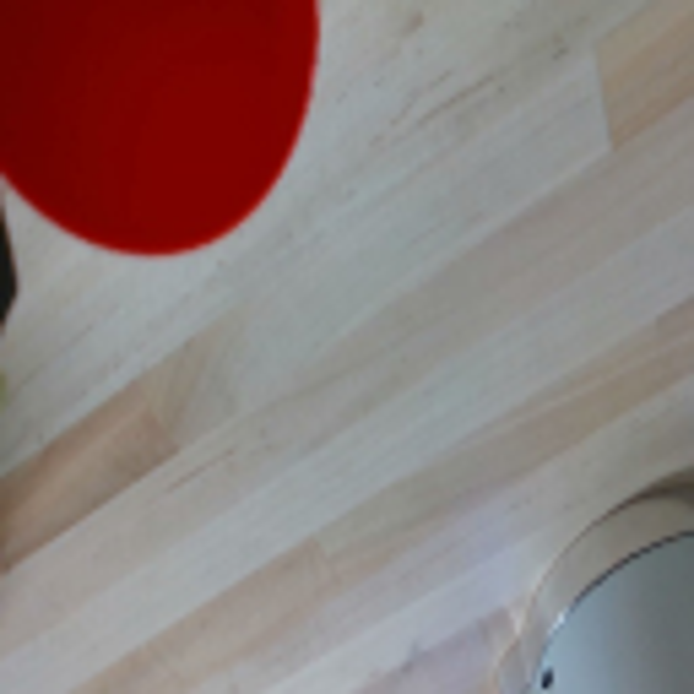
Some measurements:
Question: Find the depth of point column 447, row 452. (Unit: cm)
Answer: I'd estimate 30.5 centimeters.

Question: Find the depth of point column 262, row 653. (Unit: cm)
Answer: It's about 35.3 centimeters away.

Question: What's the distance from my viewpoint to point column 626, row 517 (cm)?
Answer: Maybe 31.1 centimeters.

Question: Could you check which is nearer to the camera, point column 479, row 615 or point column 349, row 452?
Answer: Point column 349, row 452 is nearer the lens.

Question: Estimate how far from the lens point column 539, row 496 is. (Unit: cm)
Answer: 32.3 centimeters from the camera.

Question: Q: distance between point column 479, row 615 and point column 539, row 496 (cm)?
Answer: Approximately 6.5 centimeters.

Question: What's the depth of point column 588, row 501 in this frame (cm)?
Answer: Depth: 32.5 centimeters.

